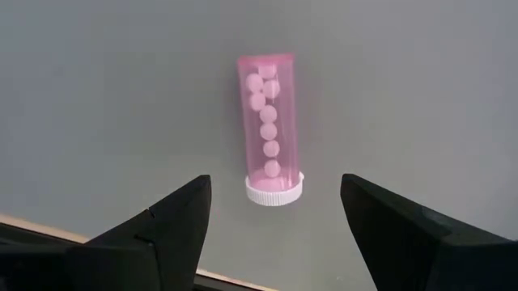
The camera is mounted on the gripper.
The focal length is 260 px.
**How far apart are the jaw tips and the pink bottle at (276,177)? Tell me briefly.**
roughly 0.5 in

